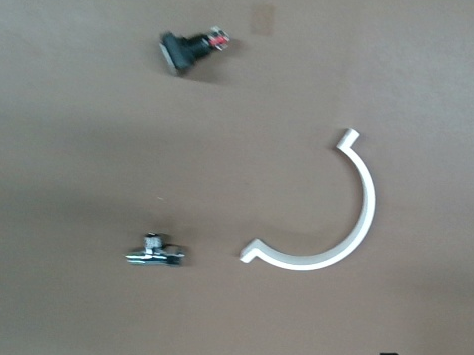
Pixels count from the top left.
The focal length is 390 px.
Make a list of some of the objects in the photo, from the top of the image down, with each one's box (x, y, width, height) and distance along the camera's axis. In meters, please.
black cylindrical connector: [160, 27, 69, 47]; 0.365 m
white curved plastic part: [240, 129, 136, 142]; 0.455 m
silver metal clip: [126, 233, 59, 33]; 0.450 m

